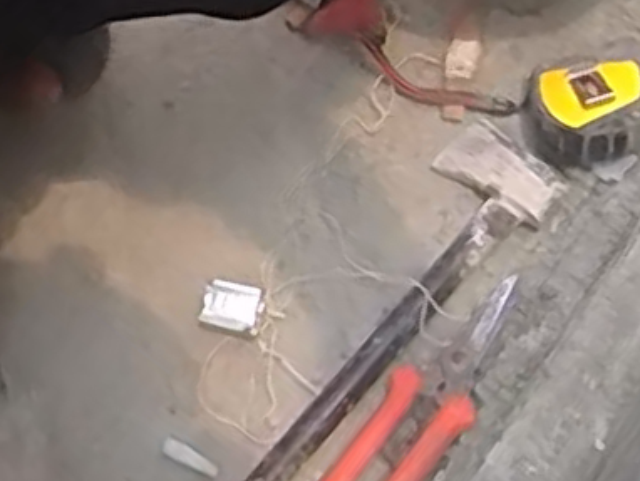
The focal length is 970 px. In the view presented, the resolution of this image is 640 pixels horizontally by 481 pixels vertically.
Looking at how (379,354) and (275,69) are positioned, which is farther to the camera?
(275,69)

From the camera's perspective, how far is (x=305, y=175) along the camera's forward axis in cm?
62.3

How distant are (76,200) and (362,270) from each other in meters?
0.186

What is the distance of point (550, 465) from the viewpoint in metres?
0.536

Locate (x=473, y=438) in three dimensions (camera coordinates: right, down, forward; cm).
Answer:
(8.8, 11.3, 56.5)

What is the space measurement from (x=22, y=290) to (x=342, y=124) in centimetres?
23.0

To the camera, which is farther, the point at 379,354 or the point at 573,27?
the point at 573,27

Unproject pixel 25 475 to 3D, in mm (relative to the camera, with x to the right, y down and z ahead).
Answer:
(-176, 141, 576)

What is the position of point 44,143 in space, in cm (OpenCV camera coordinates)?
(-17.7, -6.2, 61.4)

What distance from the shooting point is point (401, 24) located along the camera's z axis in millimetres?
644

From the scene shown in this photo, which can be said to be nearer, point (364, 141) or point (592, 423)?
point (592, 423)

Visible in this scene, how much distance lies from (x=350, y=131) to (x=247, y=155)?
0.227 ft

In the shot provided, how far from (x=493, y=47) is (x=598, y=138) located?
0.351ft

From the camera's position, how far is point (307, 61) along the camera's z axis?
2.095ft

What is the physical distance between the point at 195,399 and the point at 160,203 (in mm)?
125

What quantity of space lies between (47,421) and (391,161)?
26.9cm

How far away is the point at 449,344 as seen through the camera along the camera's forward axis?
22.92 inches

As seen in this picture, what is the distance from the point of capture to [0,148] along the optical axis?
0.613 meters

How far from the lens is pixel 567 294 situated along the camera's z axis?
0.581 metres

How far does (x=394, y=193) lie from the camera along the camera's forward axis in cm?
62.3

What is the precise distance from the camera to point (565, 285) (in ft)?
1.915
